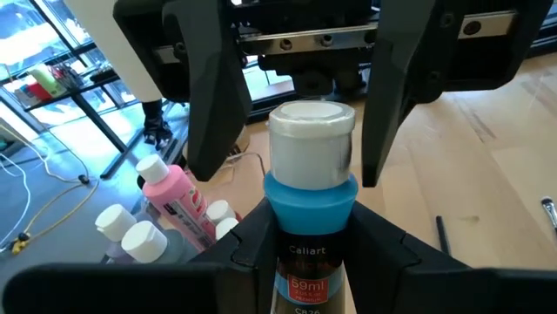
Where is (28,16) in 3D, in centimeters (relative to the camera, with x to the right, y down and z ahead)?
(-279.8, -158.5, 309.3)

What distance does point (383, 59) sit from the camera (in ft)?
0.308

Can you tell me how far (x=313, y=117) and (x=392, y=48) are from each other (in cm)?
4.1

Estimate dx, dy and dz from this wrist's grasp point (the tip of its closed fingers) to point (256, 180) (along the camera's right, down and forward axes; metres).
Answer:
(-0.053, 0.016, 0.375)

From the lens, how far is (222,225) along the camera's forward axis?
0.932 ft

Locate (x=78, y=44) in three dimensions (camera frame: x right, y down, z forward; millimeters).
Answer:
(-2360, -1346, 3247)

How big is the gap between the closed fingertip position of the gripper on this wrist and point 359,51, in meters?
0.084

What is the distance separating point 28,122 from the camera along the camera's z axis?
3.806 meters

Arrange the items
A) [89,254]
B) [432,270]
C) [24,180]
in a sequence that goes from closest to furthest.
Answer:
1. [432,270]
2. [89,254]
3. [24,180]

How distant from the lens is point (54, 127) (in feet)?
12.825

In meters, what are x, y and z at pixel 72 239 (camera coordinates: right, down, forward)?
(-1.481, 0.564, 1.980)

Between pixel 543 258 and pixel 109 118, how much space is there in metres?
4.239

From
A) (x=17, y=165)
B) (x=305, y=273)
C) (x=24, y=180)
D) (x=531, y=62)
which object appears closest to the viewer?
(x=305, y=273)

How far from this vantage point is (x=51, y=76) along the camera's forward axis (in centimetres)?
191.8

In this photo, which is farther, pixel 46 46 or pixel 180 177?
pixel 46 46

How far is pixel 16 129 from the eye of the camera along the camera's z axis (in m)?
3.736

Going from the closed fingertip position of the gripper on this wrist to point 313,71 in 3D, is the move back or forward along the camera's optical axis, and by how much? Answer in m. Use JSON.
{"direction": "forward", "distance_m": 0.046}

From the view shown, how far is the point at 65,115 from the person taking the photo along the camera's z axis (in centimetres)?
367.7

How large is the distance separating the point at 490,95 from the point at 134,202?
2.201 meters

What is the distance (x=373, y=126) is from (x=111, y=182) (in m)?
2.761

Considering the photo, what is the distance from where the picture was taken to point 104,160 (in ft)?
9.008

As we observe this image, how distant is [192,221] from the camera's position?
33.5cm

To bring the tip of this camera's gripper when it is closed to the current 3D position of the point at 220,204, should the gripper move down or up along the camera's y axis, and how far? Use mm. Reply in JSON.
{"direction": "down", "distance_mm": 30}

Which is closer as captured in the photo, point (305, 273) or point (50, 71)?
point (305, 273)

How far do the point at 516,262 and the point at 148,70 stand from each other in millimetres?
349

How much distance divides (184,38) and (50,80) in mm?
2430

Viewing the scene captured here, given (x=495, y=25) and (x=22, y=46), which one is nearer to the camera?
(x=495, y=25)
